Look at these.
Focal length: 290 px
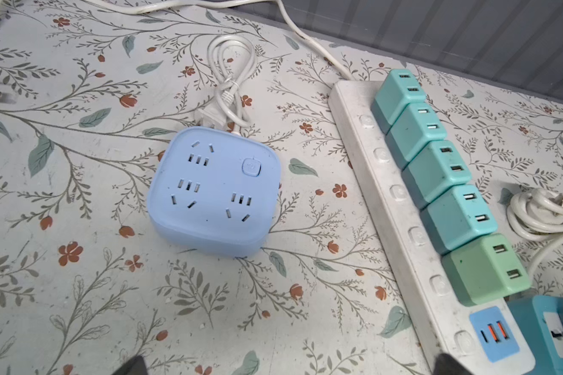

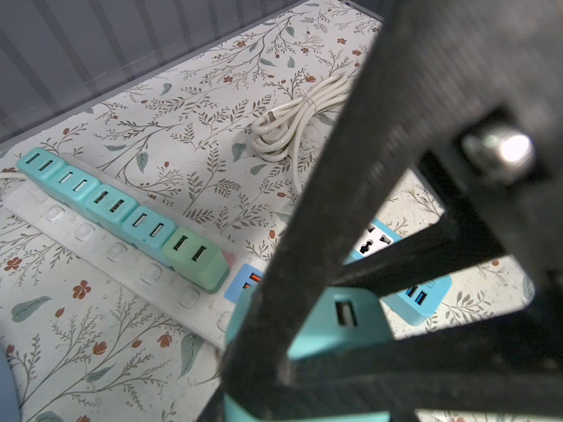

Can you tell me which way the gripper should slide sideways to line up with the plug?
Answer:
left
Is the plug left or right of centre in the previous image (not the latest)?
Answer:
right
